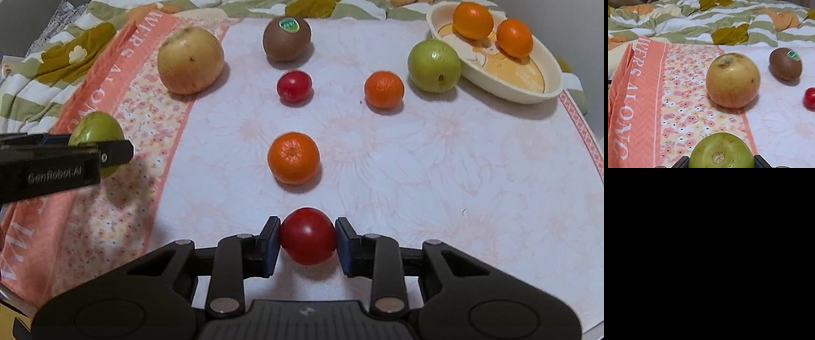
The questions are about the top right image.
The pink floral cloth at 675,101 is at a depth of 26.4 cm.
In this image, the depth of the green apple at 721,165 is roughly 11.7 cm.
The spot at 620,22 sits 83.1 cm from the camera.
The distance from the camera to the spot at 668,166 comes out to 19.1 cm.
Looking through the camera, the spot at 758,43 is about 66.2 cm away.
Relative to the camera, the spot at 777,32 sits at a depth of 86.5 cm.
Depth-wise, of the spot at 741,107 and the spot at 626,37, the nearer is the spot at 741,107.
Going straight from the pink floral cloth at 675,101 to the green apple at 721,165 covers 16.0 cm.
